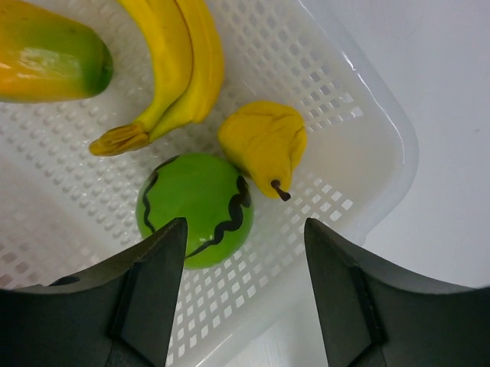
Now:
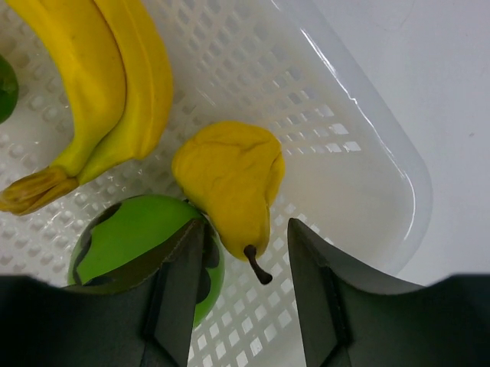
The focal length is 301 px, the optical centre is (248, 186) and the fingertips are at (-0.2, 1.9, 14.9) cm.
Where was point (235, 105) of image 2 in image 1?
[270, 90]
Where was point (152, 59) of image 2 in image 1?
[212, 48]
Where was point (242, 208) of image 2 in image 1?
[271, 157]
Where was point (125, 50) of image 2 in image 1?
[195, 39]
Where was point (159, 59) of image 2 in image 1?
[217, 49]
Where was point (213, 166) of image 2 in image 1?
[250, 129]
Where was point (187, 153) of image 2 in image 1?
[231, 121]
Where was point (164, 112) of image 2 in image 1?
[217, 89]
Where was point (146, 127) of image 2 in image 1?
[204, 97]
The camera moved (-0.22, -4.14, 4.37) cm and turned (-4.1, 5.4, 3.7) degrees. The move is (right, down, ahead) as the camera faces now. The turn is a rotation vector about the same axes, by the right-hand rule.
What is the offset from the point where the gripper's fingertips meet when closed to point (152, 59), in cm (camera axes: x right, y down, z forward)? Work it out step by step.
Same point in image 1: (212, 48)
Lens distortion: small
With the camera's turn undone = (212, 48) rotated by (4.1, -5.4, -3.7) degrees = (171, 22)
Parallax in y = 22 - 59 = -37 px
Pixels from centre = 22 - 186 = -164 px
Depth = (focal length * move down - pixels from centre * move ahead) / parallax = (301 * (-4.14) - (-164) * 4.37) / (-37) = (-1246.14 - (-716.68)) / (-37) = -529.46 / (-37) = 14.3 cm
Right of the camera = (x - centre x) * depth / focal length = (152 - 248) * 14.3 / 301 = -4.6 cm
Down from the camera = (y - centre y) * depth / focal length = (59 - 186) * 14.3 / 301 = -6.0 cm
From the fingertips = (right, down, depth) - fingertips = (-4.6, -6.0, 14.3) - (-0.2, 1.9, 14.9) = (-4.4, -7.9, -0.6) cm
If I closed now, would that point be between the fingertips? no
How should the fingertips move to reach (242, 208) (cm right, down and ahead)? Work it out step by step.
Same point in image 1: (271, 157)
Lens distortion: small
With the camera's turn undone = (271, 157) rotated by (4.1, -5.4, -3.7) degrees = (240, 135)
Parallax in y = 135 - 208 = -73 px
Pixels from centre = 135 - 186 = -51 px
Depth = (focal length * move down - pixels from centre * move ahead) / parallax = (301 * (-4.14) - (-51) * 4.37) / (-73) = (-1246.14 - (-222.87)) / (-73) = -1023.27 / (-73) = 14.0 cm
Right of the camera = (x - centre x) * depth / focal length = (242 - 248) * 14.0 / 301 = -0.3 cm
Down from the camera = (y - centre y) * depth / focal length = (208 - 186) * 14.0 / 301 = 1.0 cm
From the fingertips = (right, down, depth) - fingertips = (-0.3, 1.0, 14.0) - (-0.2, 1.9, 14.9) = (-0.1, -0.9, -0.9) cm
If I closed now, would that point be between the fingertips? maybe
